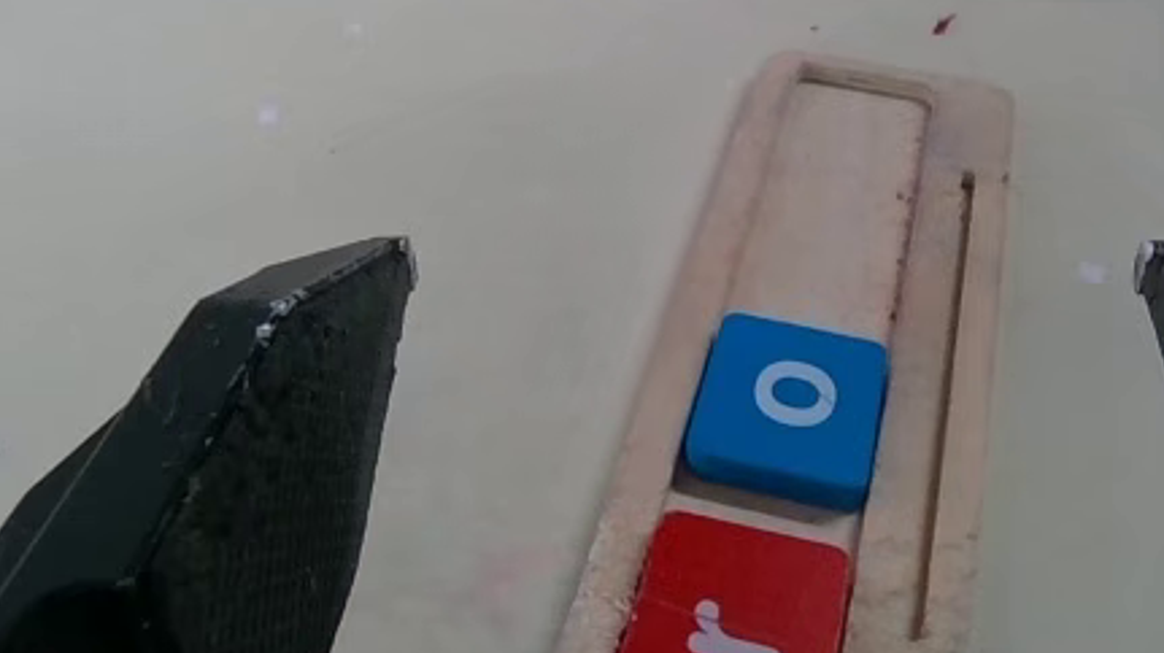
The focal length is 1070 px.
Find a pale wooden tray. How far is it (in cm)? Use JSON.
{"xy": [857, 195], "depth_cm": 23.0}
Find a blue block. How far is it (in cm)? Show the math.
Position in the image: (792, 398)
Endpoints: (698, 392), (875, 429)
Size in pixels = √((875 - 698)² + (429 - 392)²) = 181 px
Real size ≈ 3.1 cm
Distance from the camera = focal length × real size / size in pixels = 1070 × 3.1 / 181 = 18.3 cm
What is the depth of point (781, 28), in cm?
27.6
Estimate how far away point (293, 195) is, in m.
0.230
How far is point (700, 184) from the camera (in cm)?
23.5
